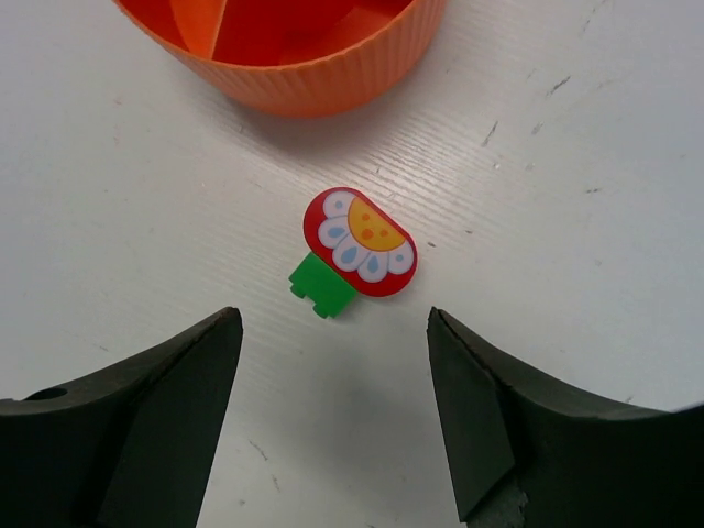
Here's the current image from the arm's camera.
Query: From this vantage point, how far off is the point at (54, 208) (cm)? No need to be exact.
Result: Roughly 26 cm
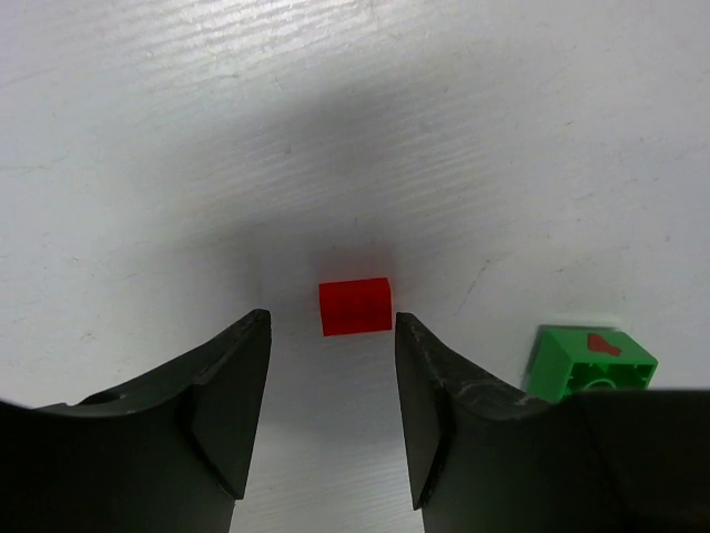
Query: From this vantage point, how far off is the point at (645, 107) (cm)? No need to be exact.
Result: Roughly 13 cm
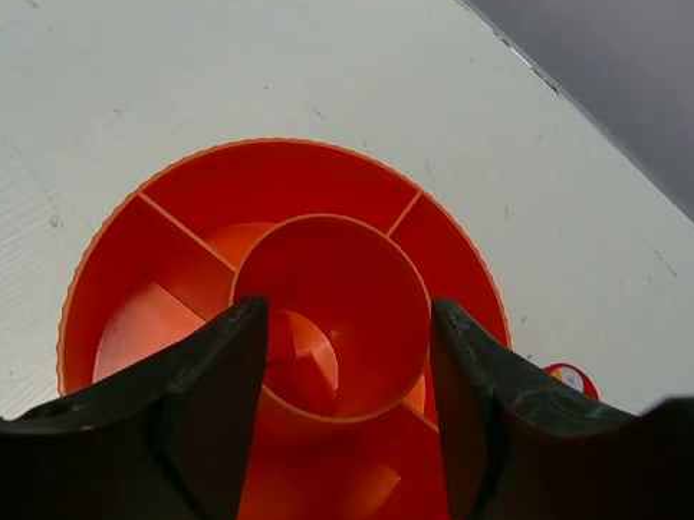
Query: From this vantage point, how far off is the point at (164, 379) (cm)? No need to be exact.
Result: Roughly 9 cm
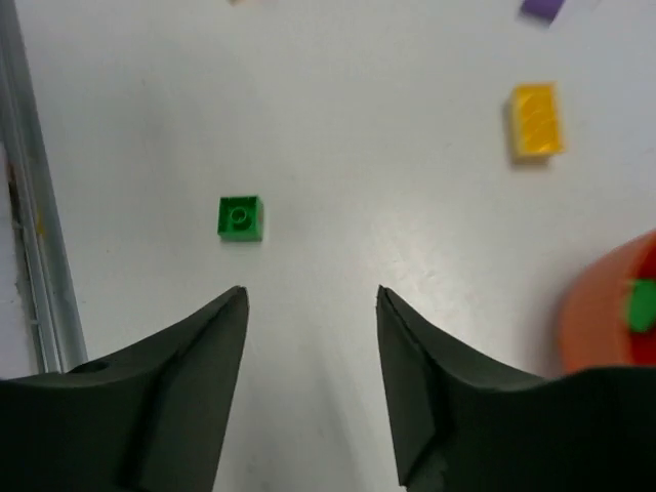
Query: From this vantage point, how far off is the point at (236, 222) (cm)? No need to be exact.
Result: Roughly 32 cm
